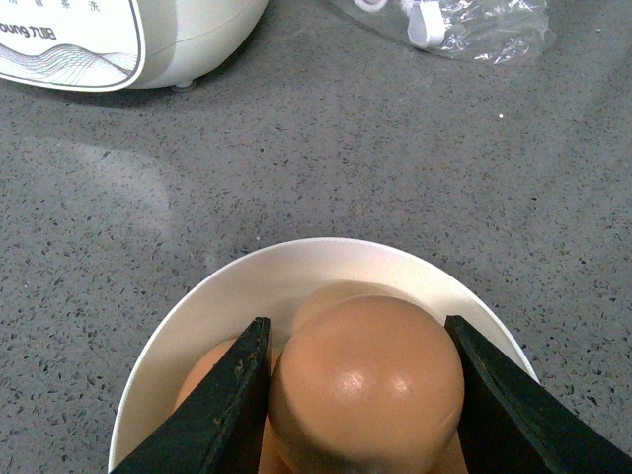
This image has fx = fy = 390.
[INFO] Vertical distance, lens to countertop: 15.9 centimetres.
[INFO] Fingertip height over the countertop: 6.5 centimetres.
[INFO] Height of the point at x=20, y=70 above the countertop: 3.1 centimetres.
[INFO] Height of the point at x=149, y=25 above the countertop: 6.2 centimetres.
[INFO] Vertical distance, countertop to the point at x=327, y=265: 4.2 centimetres.
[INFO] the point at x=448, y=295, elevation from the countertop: 4.6 centimetres.
